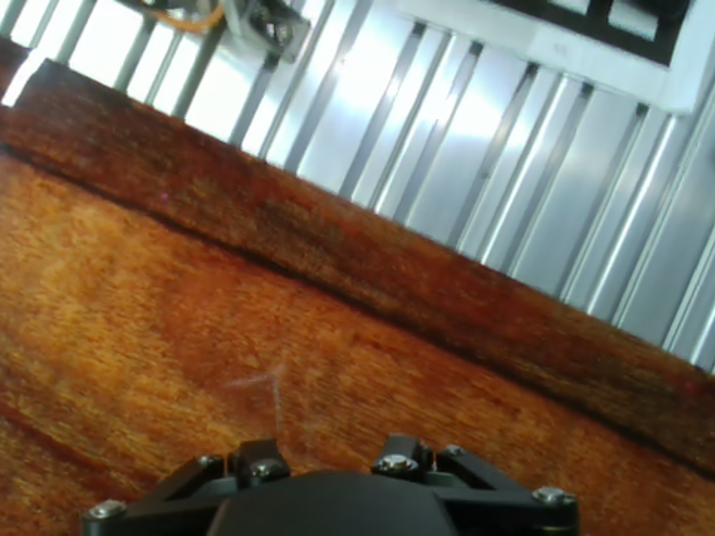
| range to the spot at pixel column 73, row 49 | 432 millimetres. |
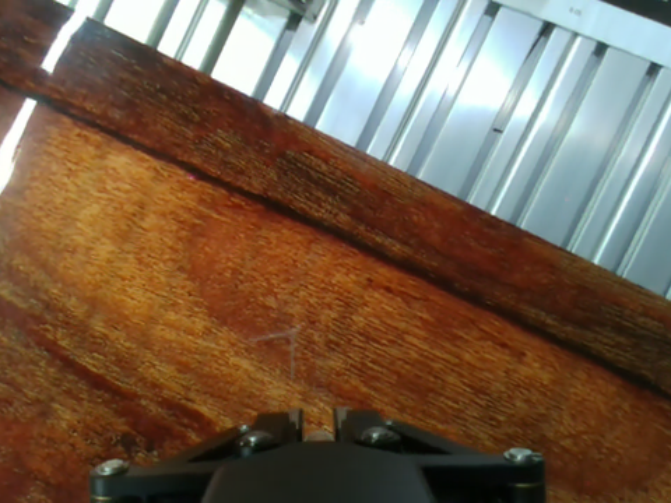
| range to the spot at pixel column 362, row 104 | 438 millimetres. |
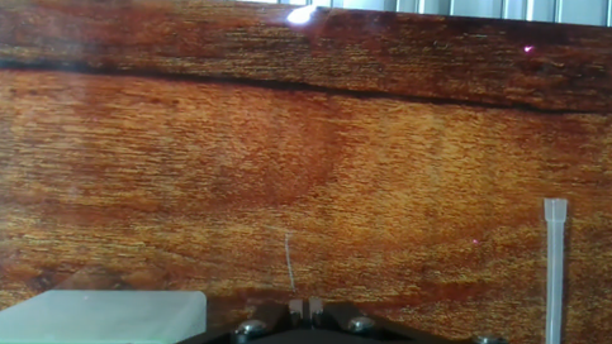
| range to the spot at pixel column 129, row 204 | 429 millimetres. |
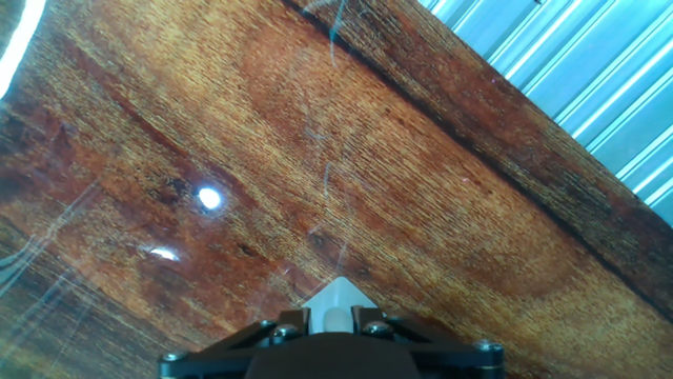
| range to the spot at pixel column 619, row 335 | 483 millimetres. |
